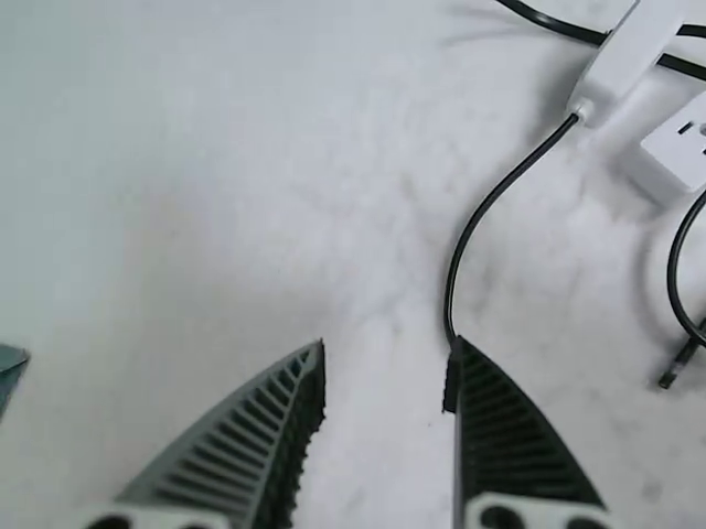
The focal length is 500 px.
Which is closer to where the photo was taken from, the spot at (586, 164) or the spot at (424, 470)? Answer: the spot at (424, 470)
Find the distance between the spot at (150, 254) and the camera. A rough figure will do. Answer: 9 inches
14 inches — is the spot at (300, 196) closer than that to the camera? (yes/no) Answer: yes
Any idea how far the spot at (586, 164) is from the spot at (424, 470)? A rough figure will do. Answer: 6 inches
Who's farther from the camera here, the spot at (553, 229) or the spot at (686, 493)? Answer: the spot at (553, 229)
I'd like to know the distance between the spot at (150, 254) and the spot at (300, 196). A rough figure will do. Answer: 3 inches
